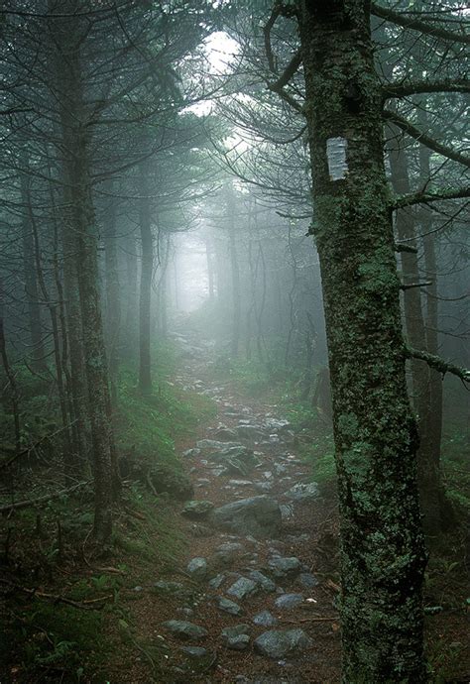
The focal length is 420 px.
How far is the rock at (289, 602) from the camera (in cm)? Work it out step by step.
Edges: (274, 603), (304, 600)
Actual size ~ 36.2 cm
Size in the image = sqrt((304 - 274)**2 + (603 - 600)**2) = 30 px
Distance = focal length * actual size / size in the image = 420 * 36.2 / 30 = 506.8 cm
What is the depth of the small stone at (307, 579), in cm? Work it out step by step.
Edges: (297, 581), (318, 581)
Actual size ~ 27.2 cm
Size in the image = 318 - 297 = 21 px
Distance = focal length * actual size / size in the image = 420 * 27.2 / 21 = 544.0 cm
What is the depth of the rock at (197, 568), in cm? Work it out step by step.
Edges: (186, 566), (207, 566)
Actual size ~ 28.2 cm
Size in the image = 207 - 186 = 21 px
Distance = focal length * actual size / size in the image = 420 * 28.2 / 21 = 564.0 cm
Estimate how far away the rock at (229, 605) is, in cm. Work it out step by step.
Edges: (217, 601), (241, 611)
Actual size ~ 30.9 cm
Size in the image = sqrt((241 - 217)**2 + (611 - 601)**2) = 26 px
Distance = focal length * actual size / size in the image = 420 * 30.9 / 26 = 499.2 cm
